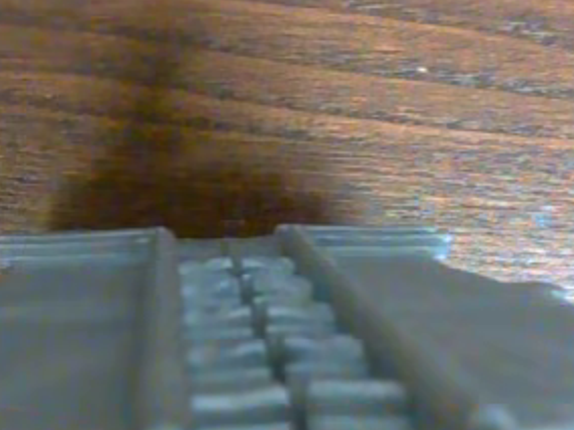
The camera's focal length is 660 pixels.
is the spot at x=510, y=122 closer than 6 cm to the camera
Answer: No.
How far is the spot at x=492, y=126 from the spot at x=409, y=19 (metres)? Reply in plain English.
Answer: From the spot at x=492, y=126 to the spot at x=409, y=19 it is 0.020 m.
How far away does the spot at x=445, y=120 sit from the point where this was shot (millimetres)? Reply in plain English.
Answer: From where the picture was taken, the spot at x=445, y=120 is about 98 mm away.
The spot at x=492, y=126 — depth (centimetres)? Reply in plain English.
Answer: The spot at x=492, y=126 sits 10.0 cm from the camera.
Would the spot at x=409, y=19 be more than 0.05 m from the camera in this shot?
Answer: Yes.
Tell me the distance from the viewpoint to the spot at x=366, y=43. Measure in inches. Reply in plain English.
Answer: Relative to the camera, the spot at x=366, y=43 sits at a depth of 3.7 in.
